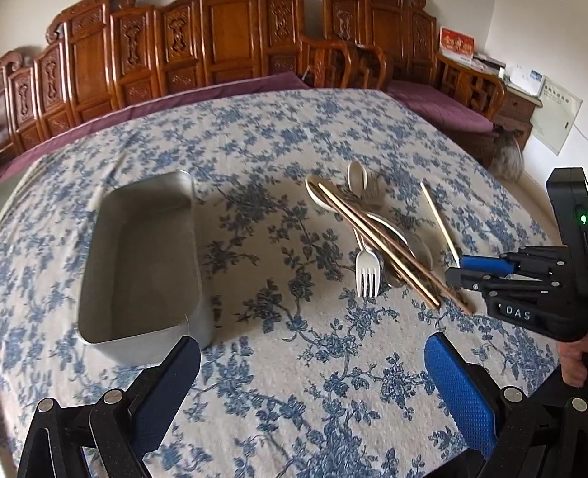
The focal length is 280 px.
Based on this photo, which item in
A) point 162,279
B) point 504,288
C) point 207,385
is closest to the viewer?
point 504,288

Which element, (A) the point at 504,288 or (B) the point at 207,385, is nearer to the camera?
(A) the point at 504,288

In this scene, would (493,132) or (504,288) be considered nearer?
(504,288)

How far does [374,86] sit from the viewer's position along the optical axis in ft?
2.760

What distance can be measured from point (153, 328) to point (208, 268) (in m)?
0.086

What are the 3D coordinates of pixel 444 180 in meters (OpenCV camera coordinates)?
(0.252, -0.103, 0.413)

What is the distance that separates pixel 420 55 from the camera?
1237 mm

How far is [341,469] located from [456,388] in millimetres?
147

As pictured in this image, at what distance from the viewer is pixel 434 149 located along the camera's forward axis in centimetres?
49.1

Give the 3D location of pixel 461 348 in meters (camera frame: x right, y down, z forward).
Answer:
(0.162, 0.105, 0.218)

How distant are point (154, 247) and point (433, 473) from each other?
368mm

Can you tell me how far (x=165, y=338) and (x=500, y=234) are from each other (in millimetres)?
437

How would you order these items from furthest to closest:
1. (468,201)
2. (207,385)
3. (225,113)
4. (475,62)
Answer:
(475,62)
(225,113)
(468,201)
(207,385)

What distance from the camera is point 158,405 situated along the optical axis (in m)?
0.073

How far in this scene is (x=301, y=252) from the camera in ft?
0.986

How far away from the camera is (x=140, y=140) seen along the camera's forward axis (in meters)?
0.508

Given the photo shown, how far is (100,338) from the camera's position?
0.199 m

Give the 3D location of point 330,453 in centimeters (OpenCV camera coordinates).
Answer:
(2.5, 16.2, 16.3)

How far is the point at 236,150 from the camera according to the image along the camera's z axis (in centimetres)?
45.2

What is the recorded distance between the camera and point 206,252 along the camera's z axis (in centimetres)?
29.9

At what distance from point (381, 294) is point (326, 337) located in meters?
0.074

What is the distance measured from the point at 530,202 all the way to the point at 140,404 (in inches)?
78.38
